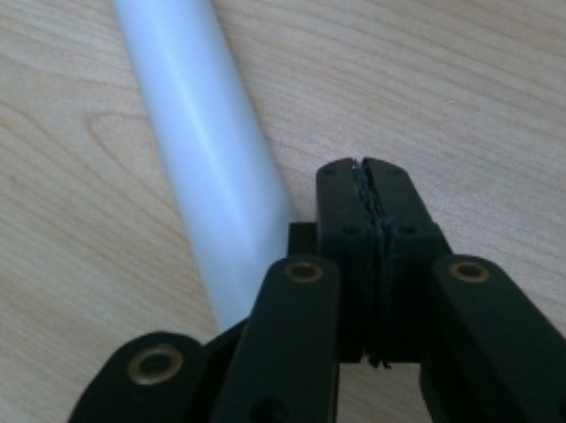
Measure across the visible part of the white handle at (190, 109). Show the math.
Actual size ≈ 2.6 cm
Edge pixels: (151, 122), (245, 91)
Size in the image = √((245 − 151)² + (122 − 91)²) = 99 px
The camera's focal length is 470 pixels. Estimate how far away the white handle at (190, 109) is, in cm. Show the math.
Depth = focal length × actual size ÷ size in the image = 470 × 2.6 ÷ 99 = 12.3 cm
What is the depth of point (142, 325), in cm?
12.0
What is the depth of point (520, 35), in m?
0.131
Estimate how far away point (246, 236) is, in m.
0.100
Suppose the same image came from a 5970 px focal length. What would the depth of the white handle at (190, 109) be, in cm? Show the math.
Depth = focal length × actual size ÷ size in the image = 5970 × 2.6 ÷ 99 = 156.8 cm
